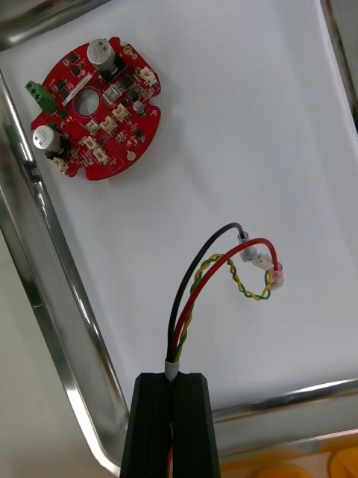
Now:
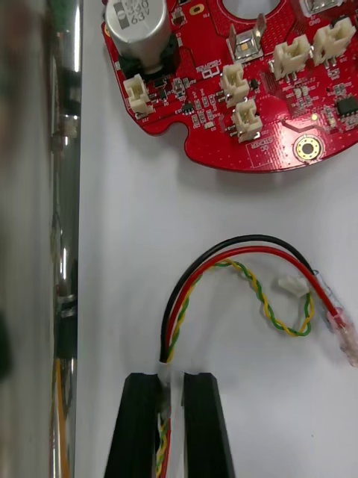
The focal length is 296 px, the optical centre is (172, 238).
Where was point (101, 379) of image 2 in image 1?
[101, 299]
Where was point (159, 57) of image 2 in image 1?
[60, 146]
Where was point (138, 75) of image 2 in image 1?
[54, 157]
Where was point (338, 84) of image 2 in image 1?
[132, 125]
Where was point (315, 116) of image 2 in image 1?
[128, 142]
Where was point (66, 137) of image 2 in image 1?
[39, 193]
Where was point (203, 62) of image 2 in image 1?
[79, 139]
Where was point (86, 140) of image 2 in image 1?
[49, 190]
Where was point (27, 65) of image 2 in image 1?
[12, 170]
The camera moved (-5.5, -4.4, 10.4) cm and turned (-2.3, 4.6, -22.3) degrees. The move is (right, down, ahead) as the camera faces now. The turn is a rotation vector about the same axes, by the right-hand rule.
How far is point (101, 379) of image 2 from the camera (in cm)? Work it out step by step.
Match in image 1: (101, 299)
Lens distortion: small
Without the rotation = (101, 299) rotated by (2.3, -4.6, 22.3) degrees = (60, 252)
Parallax in y = 252 − 379 = -127 px
Pixels from centre = 252 − 238 = 14 px
Depth = (focal length × move down − pixels from centre × move ahead) / parallax = (296 × (-4.4) − 14 × 10.4) / (-127) = (-1302.4 − 145.6) / (-127) = -1448 / (-127) = 11.4 cm
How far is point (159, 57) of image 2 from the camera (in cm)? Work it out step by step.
Match in image 1: (60, 146)
Lens distortion: small
Without the rotation = (60, 146) rotated by (2.3, -4.6, 22.3) degrees = (79, 88)
Parallax in x = 79 − 159 = -80 px
Pixels from centre = 79 − 172 = -93 px
Depth = (focal length × move right − pixels from centre × move ahead) / parallax = (296 × (-5.5) − (-93) × 10.4) / (-80) = (-1628 − (-967.2)) / (-80) = -660.8 / (-80) = 8.3 cm
